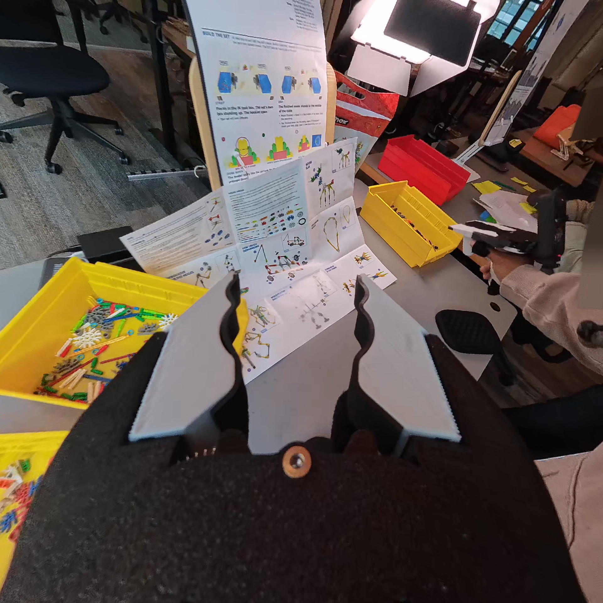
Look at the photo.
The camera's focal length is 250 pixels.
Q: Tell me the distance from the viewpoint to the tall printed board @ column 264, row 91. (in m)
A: 0.446 m
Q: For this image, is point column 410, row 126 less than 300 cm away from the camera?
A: No
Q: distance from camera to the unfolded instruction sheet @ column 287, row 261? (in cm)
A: 66.0 cm
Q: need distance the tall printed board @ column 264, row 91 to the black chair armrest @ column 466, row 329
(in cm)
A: 72.4 cm
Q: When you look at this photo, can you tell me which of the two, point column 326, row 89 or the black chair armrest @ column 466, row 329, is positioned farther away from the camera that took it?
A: The black chair armrest @ column 466, row 329
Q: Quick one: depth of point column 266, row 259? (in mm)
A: 627 mm
